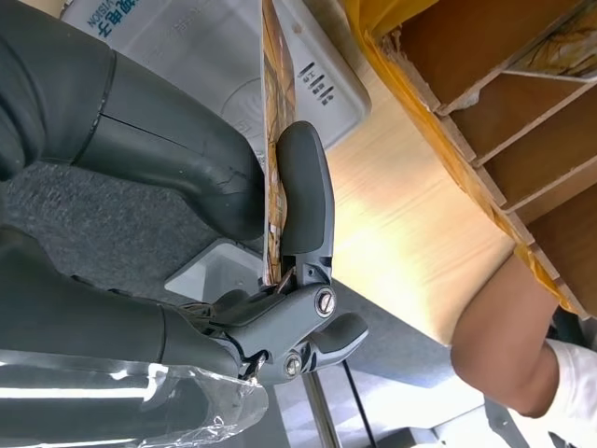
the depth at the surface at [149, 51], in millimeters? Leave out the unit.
167
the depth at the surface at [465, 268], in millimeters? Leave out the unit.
421
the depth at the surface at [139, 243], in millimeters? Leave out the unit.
1321
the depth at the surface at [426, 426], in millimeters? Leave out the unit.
4926
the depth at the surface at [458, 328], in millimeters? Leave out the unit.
514
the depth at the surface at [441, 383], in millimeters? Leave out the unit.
3768
